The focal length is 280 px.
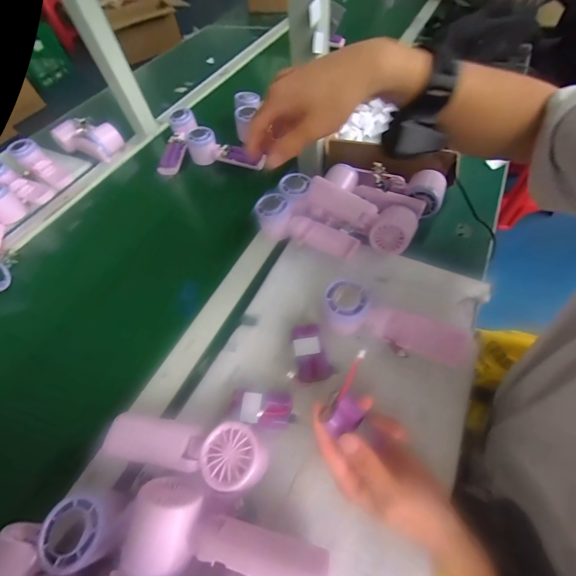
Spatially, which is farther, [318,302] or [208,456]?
[318,302]

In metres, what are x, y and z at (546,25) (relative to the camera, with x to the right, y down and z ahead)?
(0.837, -0.852, 0.924)

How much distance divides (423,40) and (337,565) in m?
1.182

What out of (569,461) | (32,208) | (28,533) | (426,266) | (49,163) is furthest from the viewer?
(49,163)

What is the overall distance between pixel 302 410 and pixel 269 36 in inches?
38.35

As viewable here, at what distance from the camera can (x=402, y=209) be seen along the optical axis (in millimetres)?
404

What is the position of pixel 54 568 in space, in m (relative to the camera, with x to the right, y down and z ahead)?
(-0.191, 0.229, 0.231)

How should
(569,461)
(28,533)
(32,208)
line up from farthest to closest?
(32,208)
(28,533)
(569,461)

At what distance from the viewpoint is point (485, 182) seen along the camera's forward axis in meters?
0.473

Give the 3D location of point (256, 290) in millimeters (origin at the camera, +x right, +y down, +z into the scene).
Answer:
(-45, 3, 400)

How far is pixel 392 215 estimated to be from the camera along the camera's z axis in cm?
40.0

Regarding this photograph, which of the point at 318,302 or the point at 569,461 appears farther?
the point at 318,302

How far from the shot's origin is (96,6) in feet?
1.609

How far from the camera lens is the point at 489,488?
305 millimetres

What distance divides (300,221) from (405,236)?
5.87 inches

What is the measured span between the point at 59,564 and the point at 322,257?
0.403 metres

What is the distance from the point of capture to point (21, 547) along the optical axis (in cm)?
24.8

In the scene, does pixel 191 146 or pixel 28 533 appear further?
pixel 191 146

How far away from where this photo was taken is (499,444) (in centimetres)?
30.9

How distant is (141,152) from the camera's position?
2.193 ft

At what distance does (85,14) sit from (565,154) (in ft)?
2.416

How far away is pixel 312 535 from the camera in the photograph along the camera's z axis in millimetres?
265

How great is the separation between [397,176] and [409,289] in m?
0.192
